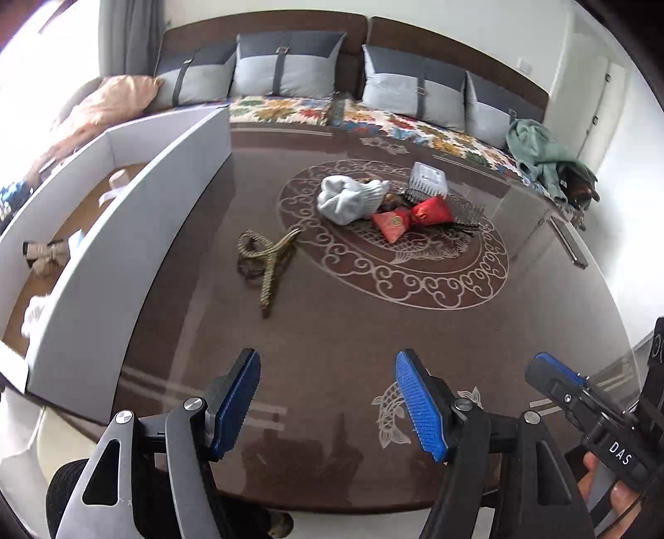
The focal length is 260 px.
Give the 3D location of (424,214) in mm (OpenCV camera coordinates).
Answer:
(133, -99, 313)

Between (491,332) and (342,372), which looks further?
(491,332)

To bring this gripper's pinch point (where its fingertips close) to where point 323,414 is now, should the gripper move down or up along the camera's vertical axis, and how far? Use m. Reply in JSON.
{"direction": "down", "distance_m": 0.066}

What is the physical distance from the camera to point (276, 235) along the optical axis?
29.9cm

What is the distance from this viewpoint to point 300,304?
0.808ft

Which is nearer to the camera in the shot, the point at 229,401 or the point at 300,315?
the point at 229,401

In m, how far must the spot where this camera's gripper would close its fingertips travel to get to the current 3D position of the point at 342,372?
0.09

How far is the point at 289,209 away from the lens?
1.092ft

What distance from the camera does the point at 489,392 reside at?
20.4 cm

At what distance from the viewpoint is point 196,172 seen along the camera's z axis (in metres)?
0.31

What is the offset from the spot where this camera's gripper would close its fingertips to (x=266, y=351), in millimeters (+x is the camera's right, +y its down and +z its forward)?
(-50, 20, 82)

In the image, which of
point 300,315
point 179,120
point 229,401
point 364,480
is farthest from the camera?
point 179,120

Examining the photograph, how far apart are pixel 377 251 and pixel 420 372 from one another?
22.0 centimetres

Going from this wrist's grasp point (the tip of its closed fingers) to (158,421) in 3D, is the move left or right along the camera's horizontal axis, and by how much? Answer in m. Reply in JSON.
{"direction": "left", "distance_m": 0.058}

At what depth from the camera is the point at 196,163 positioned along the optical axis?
11.73 inches

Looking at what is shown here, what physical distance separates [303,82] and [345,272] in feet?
4.11

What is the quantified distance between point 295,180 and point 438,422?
38.8cm

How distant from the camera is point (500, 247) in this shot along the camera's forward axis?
1.145ft

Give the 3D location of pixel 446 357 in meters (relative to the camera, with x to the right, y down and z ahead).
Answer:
(0.120, 0.068, 0.225)

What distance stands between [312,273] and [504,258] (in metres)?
0.31

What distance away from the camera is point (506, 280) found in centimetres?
30.2

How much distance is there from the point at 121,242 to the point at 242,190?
217 millimetres

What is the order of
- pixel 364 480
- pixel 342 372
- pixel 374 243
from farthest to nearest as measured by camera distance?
1. pixel 374 243
2. pixel 342 372
3. pixel 364 480

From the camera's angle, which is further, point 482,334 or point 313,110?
point 313,110

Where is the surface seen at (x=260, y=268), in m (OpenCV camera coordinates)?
(-0.068, -0.021, 0.266)

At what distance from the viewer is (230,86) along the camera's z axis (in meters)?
1.01

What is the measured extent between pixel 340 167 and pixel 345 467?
1.455ft
